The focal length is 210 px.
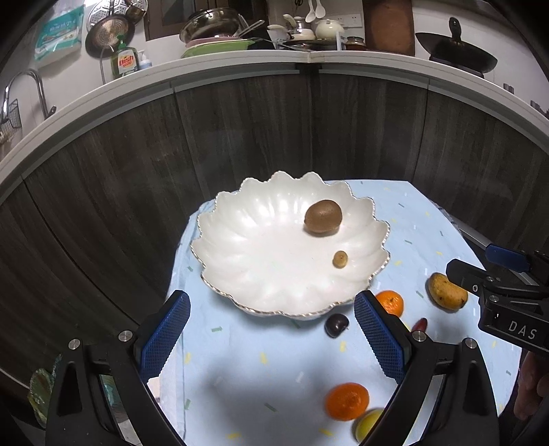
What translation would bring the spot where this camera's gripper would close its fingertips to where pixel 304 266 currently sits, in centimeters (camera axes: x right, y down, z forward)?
(4.8, 1.5, 18.0)

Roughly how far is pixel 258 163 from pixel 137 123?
14.56 inches

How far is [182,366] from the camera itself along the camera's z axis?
0.208 metres

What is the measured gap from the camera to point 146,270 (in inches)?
20.31

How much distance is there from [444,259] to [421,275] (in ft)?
0.240

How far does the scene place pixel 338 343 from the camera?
22.4cm

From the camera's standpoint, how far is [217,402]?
17.7 centimetres

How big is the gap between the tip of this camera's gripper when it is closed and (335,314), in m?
0.148

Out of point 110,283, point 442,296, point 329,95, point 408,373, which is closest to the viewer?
point 408,373

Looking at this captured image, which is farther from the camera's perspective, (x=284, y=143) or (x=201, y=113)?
(x=284, y=143)

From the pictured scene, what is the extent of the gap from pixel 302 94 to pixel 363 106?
20.5 cm

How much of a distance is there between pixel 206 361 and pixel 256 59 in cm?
62.5

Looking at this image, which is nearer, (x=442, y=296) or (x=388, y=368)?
(x=388, y=368)

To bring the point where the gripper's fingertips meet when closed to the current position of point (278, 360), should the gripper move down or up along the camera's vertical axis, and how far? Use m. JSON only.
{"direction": "down", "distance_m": 0.115}

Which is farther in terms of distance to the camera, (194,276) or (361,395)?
(194,276)

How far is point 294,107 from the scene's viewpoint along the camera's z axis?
0.582 m

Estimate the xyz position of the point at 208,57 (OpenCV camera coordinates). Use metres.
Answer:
(-0.141, -0.388, 0.328)

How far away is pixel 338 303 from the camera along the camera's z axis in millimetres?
207

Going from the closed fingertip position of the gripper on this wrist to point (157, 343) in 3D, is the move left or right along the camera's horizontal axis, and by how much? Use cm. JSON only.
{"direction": "left", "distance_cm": 4.6}

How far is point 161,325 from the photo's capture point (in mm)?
73

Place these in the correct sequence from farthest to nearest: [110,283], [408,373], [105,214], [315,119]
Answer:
[315,119] > [110,283] > [105,214] > [408,373]

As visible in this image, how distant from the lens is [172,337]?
0.081 metres

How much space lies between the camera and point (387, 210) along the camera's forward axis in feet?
1.301

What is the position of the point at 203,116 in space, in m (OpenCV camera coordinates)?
(-0.163, -0.276, 0.424)

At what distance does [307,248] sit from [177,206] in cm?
35.4

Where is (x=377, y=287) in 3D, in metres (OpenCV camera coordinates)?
(0.155, 0.080, 0.276)

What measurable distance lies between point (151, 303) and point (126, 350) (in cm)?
64.6
